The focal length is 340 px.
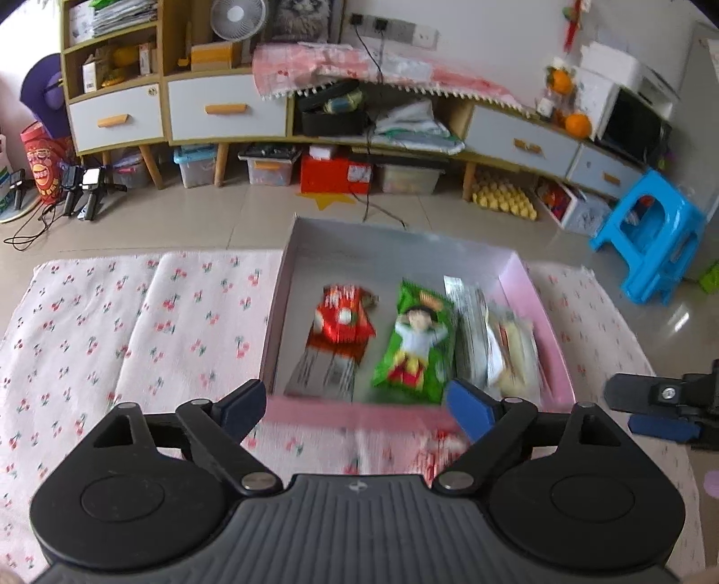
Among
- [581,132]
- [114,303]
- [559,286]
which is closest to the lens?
[114,303]

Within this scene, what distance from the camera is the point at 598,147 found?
3.009 ft

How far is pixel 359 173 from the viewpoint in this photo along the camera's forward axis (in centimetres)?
100.5

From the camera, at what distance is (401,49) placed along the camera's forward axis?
918mm

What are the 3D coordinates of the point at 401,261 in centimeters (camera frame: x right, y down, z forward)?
(4.9, -4.8, 36.0)

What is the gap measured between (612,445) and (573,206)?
1.391 m

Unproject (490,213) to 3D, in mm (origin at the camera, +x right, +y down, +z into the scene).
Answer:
(493, -341, 1136)

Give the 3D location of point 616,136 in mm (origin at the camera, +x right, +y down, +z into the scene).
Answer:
(985, -639, 855)

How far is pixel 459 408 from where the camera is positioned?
12.1 cm

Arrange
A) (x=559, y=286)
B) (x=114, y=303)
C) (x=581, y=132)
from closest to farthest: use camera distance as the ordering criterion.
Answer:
(x=114, y=303)
(x=559, y=286)
(x=581, y=132)

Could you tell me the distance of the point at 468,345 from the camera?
269mm

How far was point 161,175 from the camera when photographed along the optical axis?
0.975 m

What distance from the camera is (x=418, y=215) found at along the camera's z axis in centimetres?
104.3

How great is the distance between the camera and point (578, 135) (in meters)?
0.898

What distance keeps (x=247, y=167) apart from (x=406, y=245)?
94.0cm

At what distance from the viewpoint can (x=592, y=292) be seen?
387mm

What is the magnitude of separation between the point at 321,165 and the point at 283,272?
0.808 meters

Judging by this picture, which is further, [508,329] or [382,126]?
[382,126]

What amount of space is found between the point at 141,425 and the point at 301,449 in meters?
0.160

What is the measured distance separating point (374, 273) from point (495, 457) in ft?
0.943

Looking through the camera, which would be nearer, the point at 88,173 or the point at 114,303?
the point at 114,303

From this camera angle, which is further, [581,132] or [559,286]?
[581,132]

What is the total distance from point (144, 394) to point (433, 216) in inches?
39.31
